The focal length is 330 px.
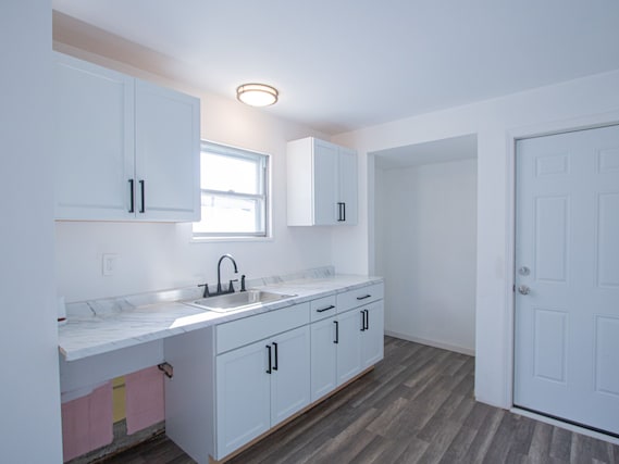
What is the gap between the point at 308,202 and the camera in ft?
10.00

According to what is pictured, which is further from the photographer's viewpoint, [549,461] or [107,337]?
[549,461]

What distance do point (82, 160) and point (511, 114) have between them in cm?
289

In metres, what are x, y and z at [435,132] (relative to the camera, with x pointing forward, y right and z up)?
(2.95, 1.12, 0.89)

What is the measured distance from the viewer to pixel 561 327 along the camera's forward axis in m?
2.44

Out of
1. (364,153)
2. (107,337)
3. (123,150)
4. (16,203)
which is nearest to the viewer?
(16,203)

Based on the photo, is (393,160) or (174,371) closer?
(174,371)

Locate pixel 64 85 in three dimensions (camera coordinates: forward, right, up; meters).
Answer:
(1.58, -1.15, 0.69)

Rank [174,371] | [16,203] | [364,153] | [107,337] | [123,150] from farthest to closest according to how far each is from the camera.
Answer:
[364,153], [174,371], [123,150], [107,337], [16,203]

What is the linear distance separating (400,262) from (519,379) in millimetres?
1845

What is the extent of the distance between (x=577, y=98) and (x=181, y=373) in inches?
127

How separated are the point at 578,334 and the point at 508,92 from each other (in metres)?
1.86

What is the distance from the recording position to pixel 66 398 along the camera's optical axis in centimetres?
186

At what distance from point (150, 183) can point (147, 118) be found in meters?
0.36

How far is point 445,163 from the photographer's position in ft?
12.4

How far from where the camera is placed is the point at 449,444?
214 cm

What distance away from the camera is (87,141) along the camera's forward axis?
166cm

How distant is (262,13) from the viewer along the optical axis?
162 centimetres

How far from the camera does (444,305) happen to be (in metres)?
3.85

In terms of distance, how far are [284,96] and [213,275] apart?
59.0 inches

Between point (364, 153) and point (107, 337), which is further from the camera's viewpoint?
point (364, 153)

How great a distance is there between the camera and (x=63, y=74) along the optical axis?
5.17 feet

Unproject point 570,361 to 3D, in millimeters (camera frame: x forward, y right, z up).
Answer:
(2403, 1902, -943)
